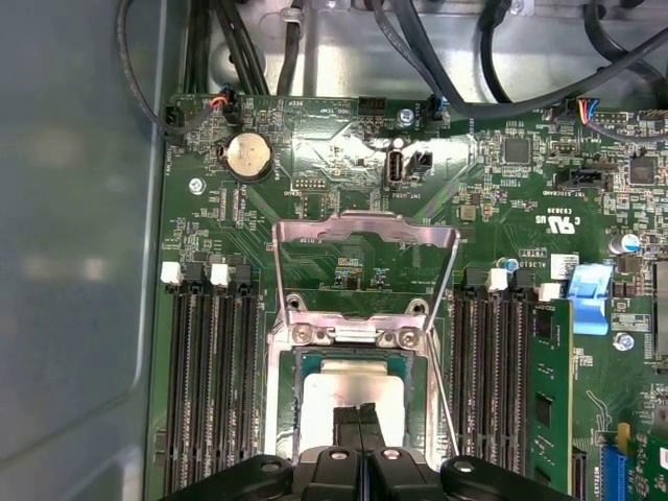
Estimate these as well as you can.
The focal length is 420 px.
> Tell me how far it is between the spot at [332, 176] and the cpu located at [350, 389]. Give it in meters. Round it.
0.09
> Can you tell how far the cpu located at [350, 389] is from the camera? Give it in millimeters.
174
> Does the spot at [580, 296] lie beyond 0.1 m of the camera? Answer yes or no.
Yes.
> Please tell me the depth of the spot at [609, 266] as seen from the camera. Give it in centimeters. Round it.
18
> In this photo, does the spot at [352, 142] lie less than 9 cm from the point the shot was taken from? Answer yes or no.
No.
